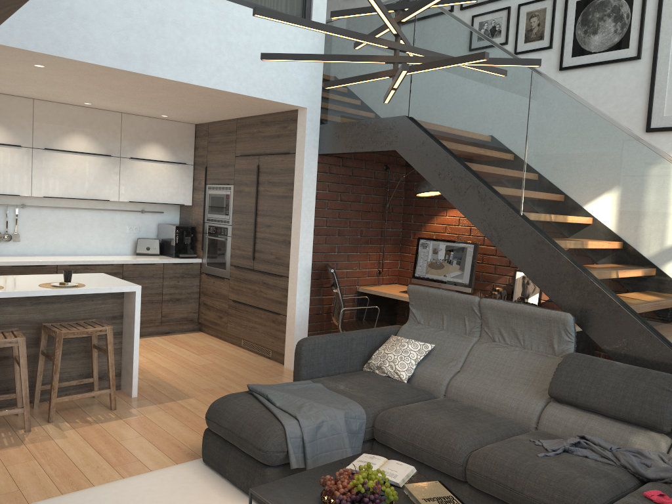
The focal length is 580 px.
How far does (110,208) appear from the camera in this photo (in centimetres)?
653

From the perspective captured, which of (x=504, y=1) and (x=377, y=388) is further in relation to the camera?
(x=504, y=1)

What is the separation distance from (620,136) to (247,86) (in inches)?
112

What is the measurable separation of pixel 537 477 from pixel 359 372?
162 cm

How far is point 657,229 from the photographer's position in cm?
322

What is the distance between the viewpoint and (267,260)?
569cm

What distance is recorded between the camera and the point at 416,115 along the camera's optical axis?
14.8 ft

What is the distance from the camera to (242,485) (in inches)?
118

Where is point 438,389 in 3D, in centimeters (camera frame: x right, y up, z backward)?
(66, -89, -375)

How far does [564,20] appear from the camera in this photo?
481 cm

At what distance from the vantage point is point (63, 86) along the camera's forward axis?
4.89 metres

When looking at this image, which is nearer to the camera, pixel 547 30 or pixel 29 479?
pixel 29 479

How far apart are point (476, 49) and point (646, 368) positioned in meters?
2.37

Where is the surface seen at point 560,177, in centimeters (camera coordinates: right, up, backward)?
(140, 47, -364)

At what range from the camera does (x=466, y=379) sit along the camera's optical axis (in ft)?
12.1

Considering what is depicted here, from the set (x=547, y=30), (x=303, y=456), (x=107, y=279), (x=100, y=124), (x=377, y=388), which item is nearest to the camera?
(x=303, y=456)

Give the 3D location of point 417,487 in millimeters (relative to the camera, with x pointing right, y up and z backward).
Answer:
(340, -981, -2420)

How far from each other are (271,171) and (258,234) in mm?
647

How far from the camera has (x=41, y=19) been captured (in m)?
3.75

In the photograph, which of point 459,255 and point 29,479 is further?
point 459,255

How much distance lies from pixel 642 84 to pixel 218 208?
4936 millimetres

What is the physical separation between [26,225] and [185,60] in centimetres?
283

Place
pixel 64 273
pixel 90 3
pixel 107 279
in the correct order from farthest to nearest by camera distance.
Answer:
pixel 107 279 → pixel 64 273 → pixel 90 3
